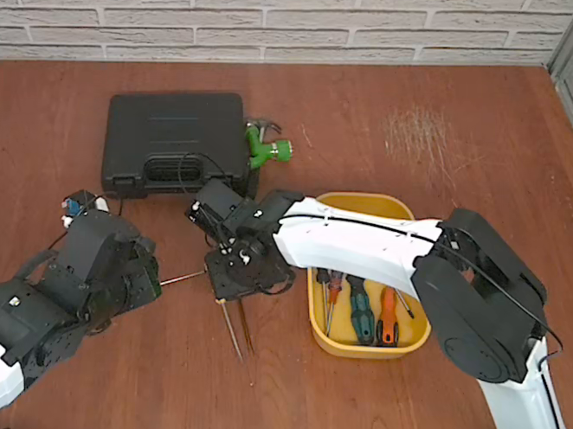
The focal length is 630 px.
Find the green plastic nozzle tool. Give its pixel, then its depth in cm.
(280, 151), 106.3 cm
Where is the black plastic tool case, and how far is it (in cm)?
(159, 145), 102.3 cm
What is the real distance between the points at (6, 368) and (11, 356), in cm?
1.0
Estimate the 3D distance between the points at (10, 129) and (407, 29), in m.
0.765
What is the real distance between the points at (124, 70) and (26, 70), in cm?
19.2
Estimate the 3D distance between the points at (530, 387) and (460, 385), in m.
0.321
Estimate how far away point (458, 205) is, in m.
1.032
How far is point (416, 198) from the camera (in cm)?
105.2
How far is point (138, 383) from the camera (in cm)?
85.4
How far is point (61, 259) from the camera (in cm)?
59.2
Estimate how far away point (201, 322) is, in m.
0.911
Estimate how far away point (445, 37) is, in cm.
122.5
